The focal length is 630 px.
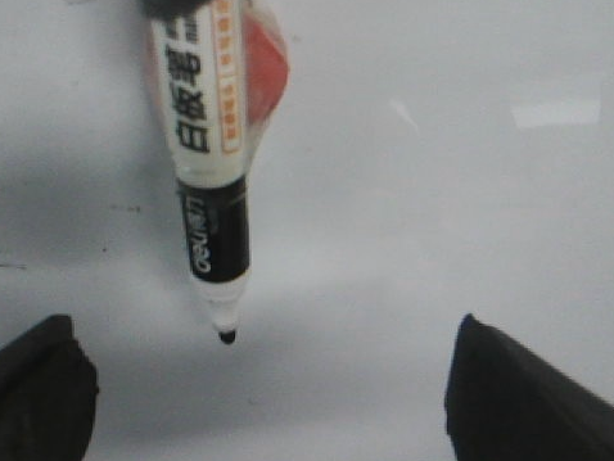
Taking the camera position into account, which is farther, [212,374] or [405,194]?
[212,374]

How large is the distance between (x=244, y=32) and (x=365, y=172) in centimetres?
6.2

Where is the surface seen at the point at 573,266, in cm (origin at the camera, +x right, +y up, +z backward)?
(8.1, -1.1, -19.8)

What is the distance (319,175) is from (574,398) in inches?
3.77

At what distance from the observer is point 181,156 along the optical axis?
12.2 centimetres

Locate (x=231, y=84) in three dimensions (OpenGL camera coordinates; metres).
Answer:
(-0.014, 0.027, -0.114)

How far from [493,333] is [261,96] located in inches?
2.45

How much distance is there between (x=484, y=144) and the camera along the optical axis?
16.3 cm

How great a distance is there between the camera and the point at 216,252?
5.48 inches

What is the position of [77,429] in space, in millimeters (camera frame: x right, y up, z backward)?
(-40, -34, -108)

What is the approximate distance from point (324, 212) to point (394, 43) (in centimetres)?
5.4

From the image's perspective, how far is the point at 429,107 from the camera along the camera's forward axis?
154 mm

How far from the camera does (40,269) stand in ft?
0.60

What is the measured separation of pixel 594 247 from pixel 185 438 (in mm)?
182

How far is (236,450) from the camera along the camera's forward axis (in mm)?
283

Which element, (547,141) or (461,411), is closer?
(461,411)

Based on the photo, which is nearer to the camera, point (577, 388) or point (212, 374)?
point (577, 388)

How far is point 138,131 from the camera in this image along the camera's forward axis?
15.2 centimetres

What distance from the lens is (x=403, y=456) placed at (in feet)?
0.94

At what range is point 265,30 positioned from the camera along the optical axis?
0.12 meters

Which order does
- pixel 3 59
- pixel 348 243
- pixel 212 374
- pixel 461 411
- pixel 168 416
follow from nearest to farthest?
pixel 461 411, pixel 3 59, pixel 348 243, pixel 212 374, pixel 168 416

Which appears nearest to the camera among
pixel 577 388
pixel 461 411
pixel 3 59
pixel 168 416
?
pixel 577 388

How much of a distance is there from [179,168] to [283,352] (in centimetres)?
11.9
